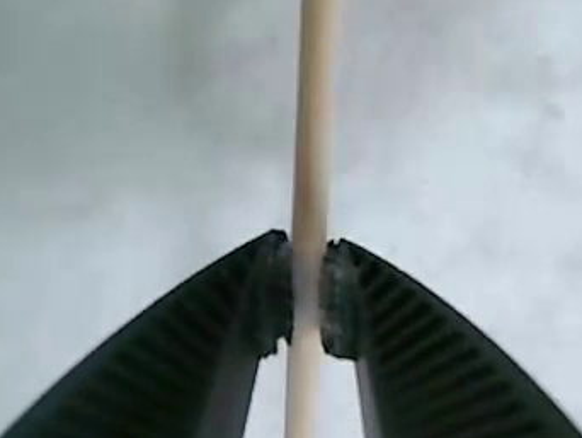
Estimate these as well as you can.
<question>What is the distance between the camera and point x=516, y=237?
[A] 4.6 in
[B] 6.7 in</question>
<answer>[B]</answer>
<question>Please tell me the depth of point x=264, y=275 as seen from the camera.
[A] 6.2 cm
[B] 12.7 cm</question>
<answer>[B]</answer>
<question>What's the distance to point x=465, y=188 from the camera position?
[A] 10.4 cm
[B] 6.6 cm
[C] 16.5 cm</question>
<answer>[C]</answer>
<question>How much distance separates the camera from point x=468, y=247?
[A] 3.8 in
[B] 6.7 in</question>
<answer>[B]</answer>
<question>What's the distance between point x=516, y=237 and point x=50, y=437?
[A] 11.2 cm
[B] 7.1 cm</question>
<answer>[A]</answer>
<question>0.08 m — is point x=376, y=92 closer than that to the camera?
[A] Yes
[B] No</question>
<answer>[B]</answer>
